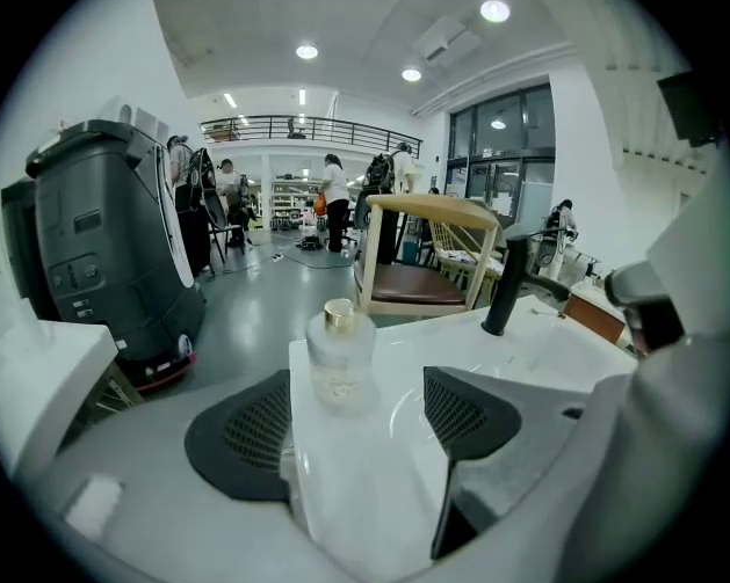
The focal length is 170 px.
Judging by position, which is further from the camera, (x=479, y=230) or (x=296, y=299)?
(x=296, y=299)

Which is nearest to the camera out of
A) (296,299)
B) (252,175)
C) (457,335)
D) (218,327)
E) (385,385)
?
(385,385)

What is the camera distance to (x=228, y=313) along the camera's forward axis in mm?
1014

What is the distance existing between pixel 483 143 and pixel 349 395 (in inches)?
241.18

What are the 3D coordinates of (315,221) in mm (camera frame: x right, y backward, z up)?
(-1554, -5122, 2174)

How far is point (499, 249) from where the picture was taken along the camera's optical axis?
5.442 feet

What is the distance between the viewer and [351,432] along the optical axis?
0.135 metres

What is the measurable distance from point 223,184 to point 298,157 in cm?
303.9

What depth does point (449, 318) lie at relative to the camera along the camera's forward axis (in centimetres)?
31.1

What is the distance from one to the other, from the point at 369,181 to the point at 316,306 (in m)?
1.357

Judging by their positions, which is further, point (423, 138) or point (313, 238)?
point (423, 138)

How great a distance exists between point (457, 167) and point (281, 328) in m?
6.098

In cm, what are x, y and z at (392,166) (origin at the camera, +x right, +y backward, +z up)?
(27.8, -148.8, 123.0)

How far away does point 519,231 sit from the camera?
1.412m

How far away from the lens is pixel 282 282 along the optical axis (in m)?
1.561

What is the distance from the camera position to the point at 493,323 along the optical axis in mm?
279

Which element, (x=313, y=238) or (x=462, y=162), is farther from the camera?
(x=462, y=162)

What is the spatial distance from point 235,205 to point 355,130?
4469mm

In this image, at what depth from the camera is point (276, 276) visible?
1.656m

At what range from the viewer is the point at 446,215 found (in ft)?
1.119

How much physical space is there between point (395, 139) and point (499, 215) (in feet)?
12.900

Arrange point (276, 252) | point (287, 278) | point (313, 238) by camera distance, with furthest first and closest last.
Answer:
point (313, 238) > point (276, 252) > point (287, 278)

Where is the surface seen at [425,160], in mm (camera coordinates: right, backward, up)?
(2008, -4795, 4313)
